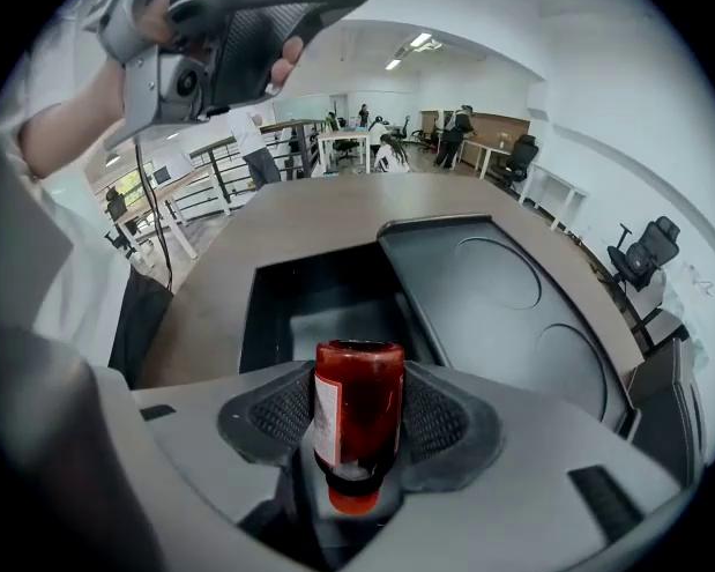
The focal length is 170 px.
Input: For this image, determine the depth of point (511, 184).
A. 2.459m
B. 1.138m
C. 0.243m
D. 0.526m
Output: A
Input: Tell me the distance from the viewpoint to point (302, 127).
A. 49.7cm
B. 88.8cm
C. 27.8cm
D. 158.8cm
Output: D
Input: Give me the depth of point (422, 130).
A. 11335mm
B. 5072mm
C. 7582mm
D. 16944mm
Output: B
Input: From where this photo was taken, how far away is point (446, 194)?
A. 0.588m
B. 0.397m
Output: B
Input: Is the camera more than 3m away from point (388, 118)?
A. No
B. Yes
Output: B
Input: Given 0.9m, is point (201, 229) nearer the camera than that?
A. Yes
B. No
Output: B
